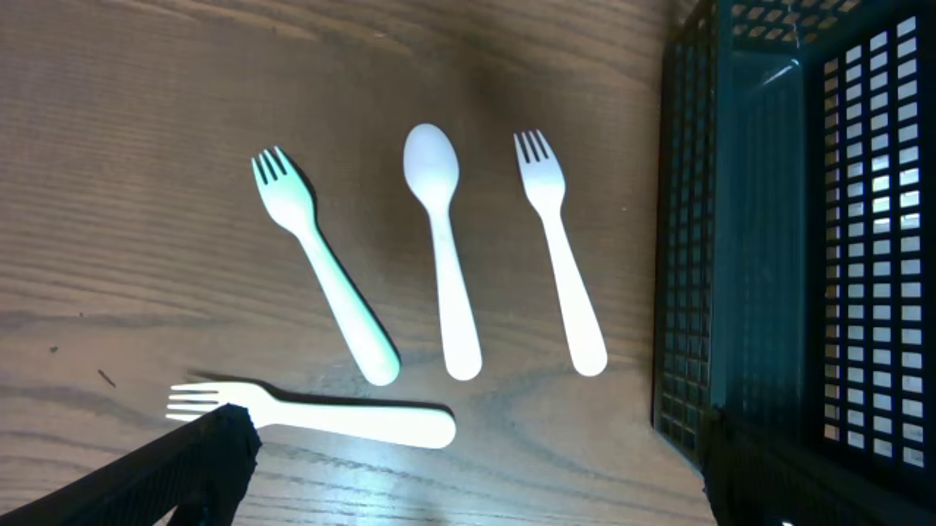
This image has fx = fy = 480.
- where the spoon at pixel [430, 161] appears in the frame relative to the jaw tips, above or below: above
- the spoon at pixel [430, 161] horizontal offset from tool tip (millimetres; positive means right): -25
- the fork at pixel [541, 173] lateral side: right
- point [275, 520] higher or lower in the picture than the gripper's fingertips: lower
